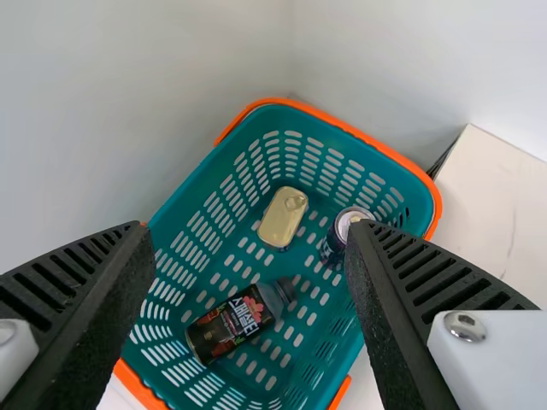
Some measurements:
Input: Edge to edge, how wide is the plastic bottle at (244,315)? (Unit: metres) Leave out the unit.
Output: 0.063
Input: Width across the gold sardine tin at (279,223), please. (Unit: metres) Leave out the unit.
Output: 0.056
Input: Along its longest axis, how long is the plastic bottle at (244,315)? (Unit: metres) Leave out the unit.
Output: 0.165
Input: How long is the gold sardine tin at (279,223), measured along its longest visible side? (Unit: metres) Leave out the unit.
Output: 0.103
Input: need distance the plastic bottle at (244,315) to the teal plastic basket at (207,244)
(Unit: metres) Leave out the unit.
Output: 0.117
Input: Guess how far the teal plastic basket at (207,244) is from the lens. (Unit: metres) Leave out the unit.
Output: 0.499
